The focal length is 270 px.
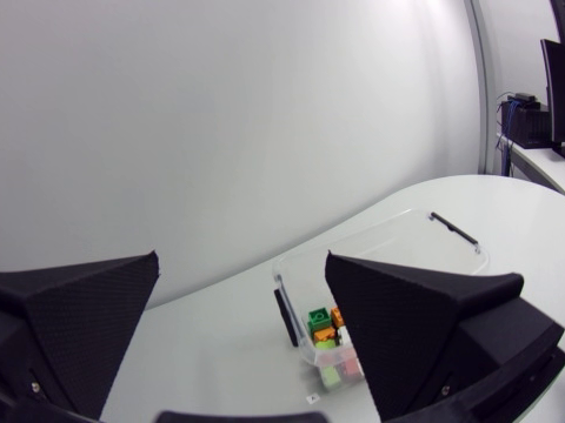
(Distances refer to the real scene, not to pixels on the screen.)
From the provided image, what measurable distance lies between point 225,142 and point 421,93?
0.76 m

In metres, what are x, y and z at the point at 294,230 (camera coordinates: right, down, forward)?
(0.034, 0.052, 0.717)

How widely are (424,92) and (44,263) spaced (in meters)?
1.28

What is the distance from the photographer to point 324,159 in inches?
27.00

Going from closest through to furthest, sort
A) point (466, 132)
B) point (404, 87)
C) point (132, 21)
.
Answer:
point (132, 21), point (404, 87), point (466, 132)

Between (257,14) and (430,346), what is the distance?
0.63m

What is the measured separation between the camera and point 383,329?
7.1 centimetres

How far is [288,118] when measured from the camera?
0.59m

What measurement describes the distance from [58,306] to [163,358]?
1.669 feet

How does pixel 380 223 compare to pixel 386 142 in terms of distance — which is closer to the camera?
pixel 380 223

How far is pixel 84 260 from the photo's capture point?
0.46 meters

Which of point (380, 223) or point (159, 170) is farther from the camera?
point (159, 170)

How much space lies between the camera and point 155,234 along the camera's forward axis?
1.738ft

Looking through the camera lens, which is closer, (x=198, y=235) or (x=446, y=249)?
(x=446, y=249)

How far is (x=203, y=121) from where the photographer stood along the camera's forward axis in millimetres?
501

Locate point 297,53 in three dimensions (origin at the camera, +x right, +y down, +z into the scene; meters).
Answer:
(0.046, -0.368, 0.549)

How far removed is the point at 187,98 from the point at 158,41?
135mm

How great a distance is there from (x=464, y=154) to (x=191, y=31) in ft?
4.37

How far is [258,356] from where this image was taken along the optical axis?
1.409 ft

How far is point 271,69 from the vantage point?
533mm

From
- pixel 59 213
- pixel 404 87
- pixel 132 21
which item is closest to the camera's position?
pixel 132 21

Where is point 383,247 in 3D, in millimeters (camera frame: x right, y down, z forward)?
(174, 63, 435)

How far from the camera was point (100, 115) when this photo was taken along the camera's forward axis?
392mm
